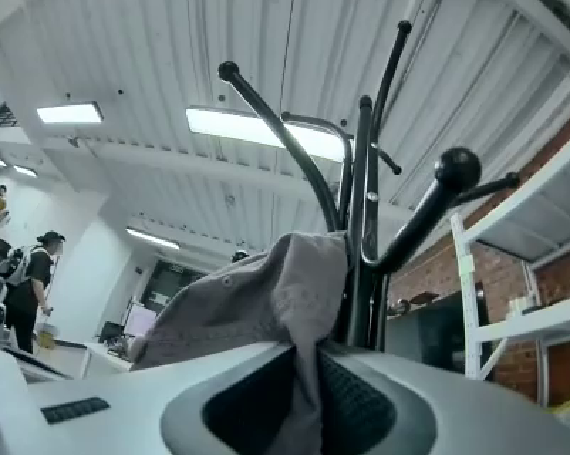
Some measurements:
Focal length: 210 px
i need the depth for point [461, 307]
0.87 m.
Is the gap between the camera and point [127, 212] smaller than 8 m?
Yes.
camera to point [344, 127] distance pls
1.60 m.
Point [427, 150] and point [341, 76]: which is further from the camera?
Point [427, 150].
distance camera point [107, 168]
2.86 m.
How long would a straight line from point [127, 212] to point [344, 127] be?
4.48 m.
